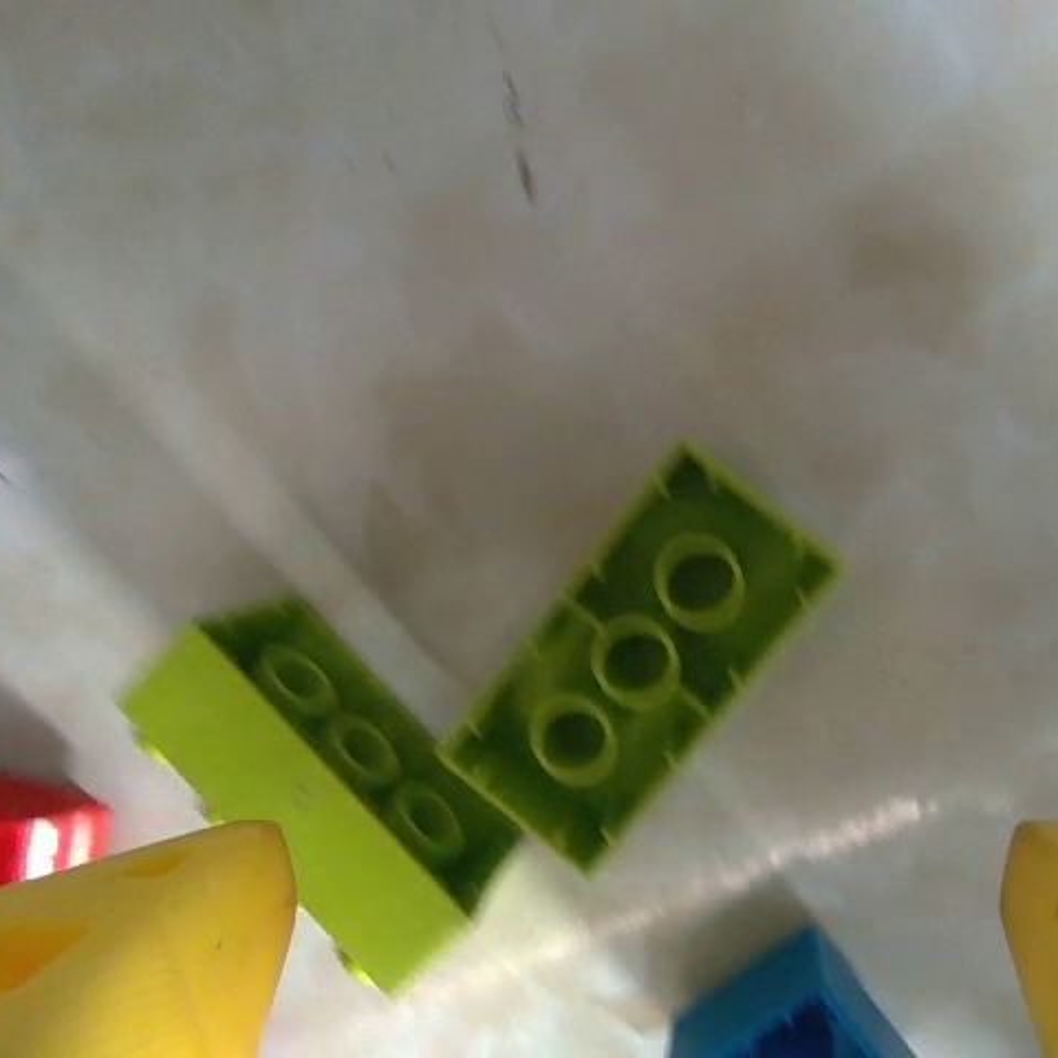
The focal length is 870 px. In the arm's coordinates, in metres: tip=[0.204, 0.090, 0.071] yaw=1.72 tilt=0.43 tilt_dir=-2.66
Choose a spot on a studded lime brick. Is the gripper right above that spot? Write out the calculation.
Studded lime brick: at (640, 657)
Going straight down, the gripper lands at: (686, 754)
Gap right in the image: about -0.008 m
Gap up in the image: about 0.014 m
Image right, in the arm's axes = (cos(yaw), sin(yaw)) = (cos(1.72), sin(1.72)) = (-0.149, 0.989)
Image up, in the arm's axes = (-sin(yaw), cos(yaw)) = (-0.989, -0.149)
Move = gap right * image right + gap up * image up = -0.008 * (-0.149, 0.989) + 0.014 * (-0.989, -0.149) = (-0.013, -0.010) m
Goal = tip + move = (0.204, 0.090) + (-0.013, -0.010) = (0.191, 0.080) m
Length of the move = sqrt((-0.013)^2 + (-0.010)^2) = 0.016 m
Lined up (within 0.02 m)? 0.016 < 0.02, so yes
